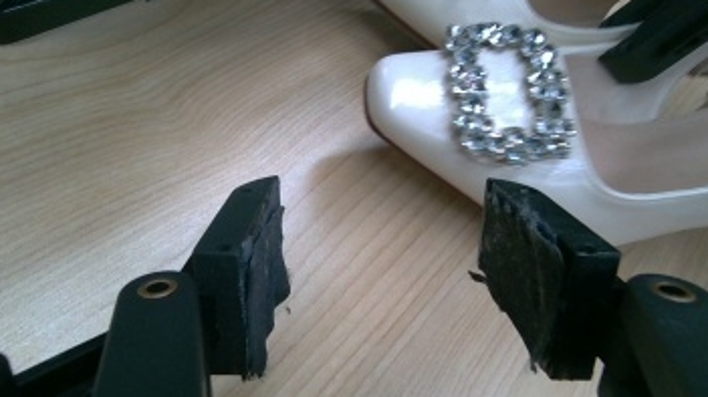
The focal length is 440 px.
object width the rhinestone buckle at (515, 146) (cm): 3.8
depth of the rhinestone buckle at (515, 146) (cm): 14.4
